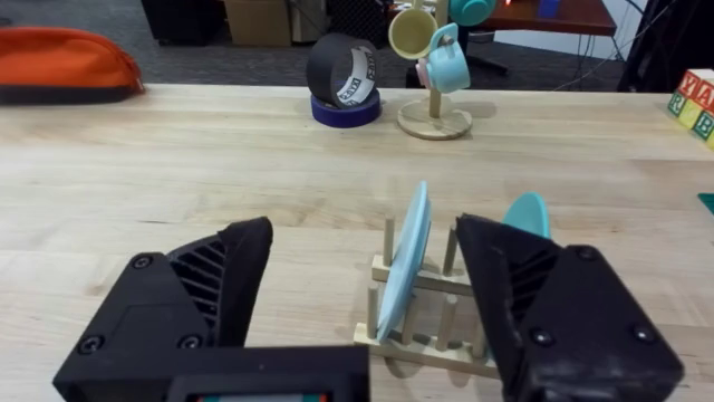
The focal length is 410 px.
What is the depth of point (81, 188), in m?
0.46
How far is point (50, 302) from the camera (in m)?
0.34
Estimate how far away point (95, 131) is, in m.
0.55
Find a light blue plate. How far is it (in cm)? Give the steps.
Pixel: (405, 267)
Edges: (383, 340), (427, 196)
Span in pixels = sqrt((427 - 383)^2 + (340 - 196)^2) = 151 px
Actual span ≈ 9.4 cm
Depth = focal length * actual span / span in pixels = 410 * 9.4 / 151 = 25.5 cm
